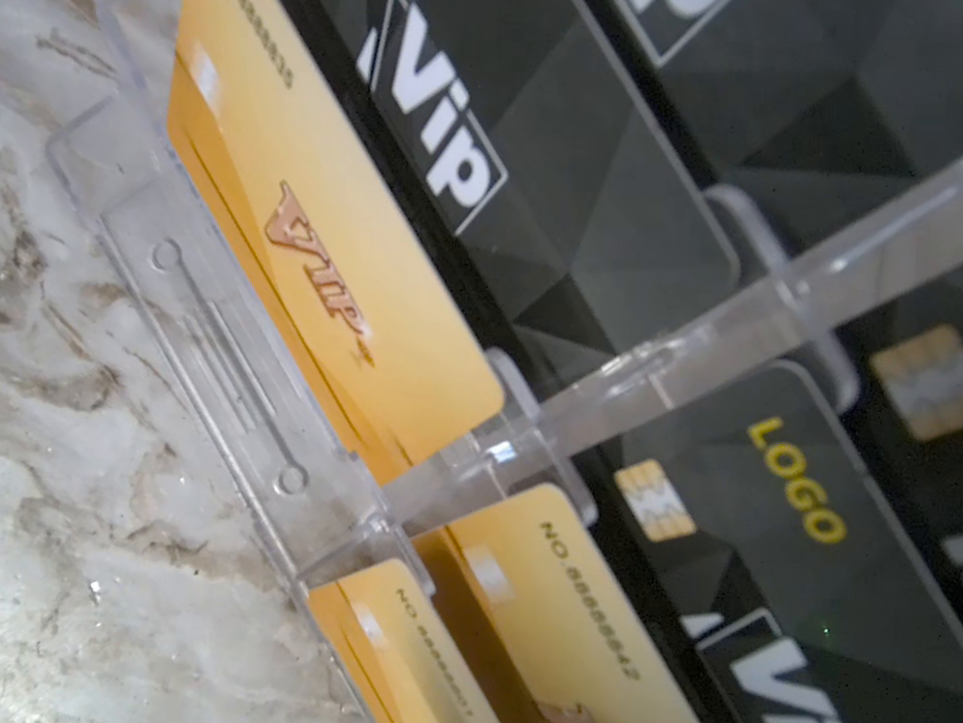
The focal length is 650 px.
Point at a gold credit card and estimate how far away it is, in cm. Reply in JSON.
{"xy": [376, 332], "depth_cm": 11.0}
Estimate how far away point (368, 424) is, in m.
0.126
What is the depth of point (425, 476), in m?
0.118
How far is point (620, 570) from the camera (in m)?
0.105
